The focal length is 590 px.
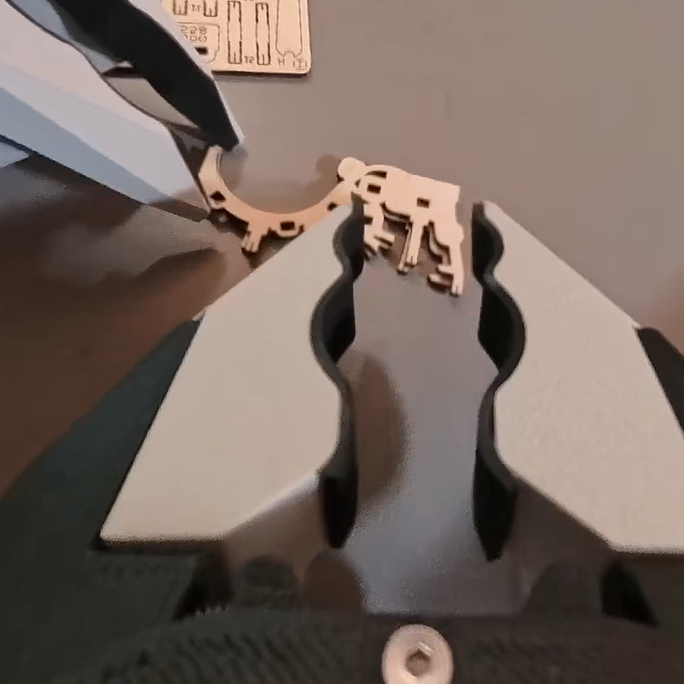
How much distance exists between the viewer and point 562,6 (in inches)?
8.90

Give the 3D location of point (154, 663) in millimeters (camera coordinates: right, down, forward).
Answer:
(-15, 26, 57)

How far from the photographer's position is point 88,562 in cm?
7.0

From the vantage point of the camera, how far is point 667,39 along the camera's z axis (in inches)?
8.89

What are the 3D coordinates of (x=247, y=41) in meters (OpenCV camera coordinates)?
(-0.032, -0.108, 0.202)

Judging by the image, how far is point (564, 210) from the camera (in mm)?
194

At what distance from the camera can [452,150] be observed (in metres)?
0.198

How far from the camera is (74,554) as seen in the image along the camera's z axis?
7.0 centimetres

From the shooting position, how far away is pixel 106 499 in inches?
2.95

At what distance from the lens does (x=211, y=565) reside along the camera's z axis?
0.227 ft

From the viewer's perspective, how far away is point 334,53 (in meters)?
0.208
